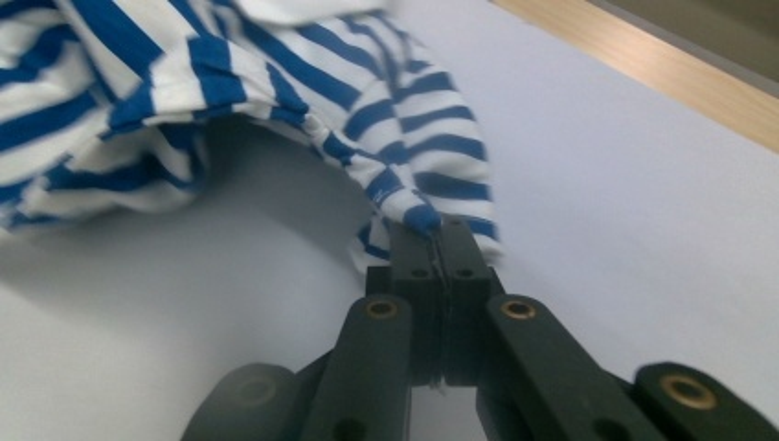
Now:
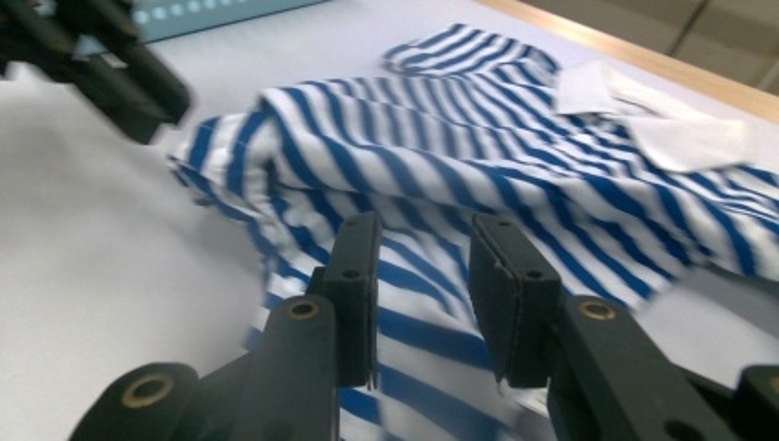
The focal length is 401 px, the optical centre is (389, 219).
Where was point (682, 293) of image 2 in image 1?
[157, 271]
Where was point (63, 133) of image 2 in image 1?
out of view
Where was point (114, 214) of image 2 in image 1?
out of view
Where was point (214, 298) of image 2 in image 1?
out of view
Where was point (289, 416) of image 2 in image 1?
on the gripper
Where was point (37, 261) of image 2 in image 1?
out of view
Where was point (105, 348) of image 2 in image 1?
out of view
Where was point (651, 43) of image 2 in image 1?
out of view
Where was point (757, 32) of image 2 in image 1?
out of view
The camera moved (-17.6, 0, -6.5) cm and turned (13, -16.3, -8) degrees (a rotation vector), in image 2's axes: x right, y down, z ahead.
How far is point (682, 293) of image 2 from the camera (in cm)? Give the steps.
Same point in image 1: (157, 271)
Lens distortion: small
Corrected for the turn = (157, 271) rotated by (-13, 16.3, 8) degrees = (274, 333)
Parallax in x = 274 − 682 = -408 px
Pixels from centre = 274 − 389 = -115 px
Depth = (focal length × move right − pixels from centre × move ahead) / parallax = (401 × (-17.6) − (-115) × (-6.5)) / (-408) = (-7057.6 − 747.5) / (-408) = -7805.1 / (-408) = 19.1 cm
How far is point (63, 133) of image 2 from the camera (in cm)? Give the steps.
Same point in image 1: out of view, so can't triangulate
Estimated depth ≈ 26.3 cm
